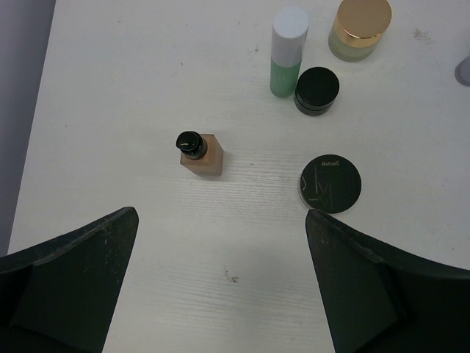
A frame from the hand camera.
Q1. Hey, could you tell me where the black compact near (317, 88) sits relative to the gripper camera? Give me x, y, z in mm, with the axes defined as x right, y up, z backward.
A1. [91, 98, -304]

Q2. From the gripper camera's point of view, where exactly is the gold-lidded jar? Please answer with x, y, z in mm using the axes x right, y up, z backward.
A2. [134, 165, -295]

